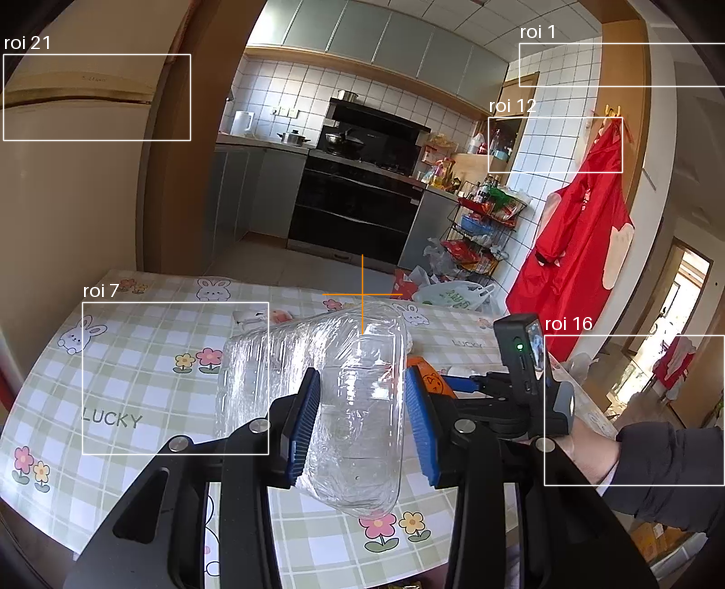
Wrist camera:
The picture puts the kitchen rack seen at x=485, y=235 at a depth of five feet.
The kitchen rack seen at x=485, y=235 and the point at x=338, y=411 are six feet apart.
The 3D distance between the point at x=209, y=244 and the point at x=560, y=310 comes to five feet.
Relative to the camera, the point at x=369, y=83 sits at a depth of six feet.
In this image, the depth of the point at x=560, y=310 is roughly three feet.
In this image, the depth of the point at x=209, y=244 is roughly four feet.
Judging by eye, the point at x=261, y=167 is six feet from the camera.
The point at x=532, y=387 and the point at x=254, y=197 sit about seven feet from each other.
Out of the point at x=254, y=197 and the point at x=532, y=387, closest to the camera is the point at x=532, y=387.
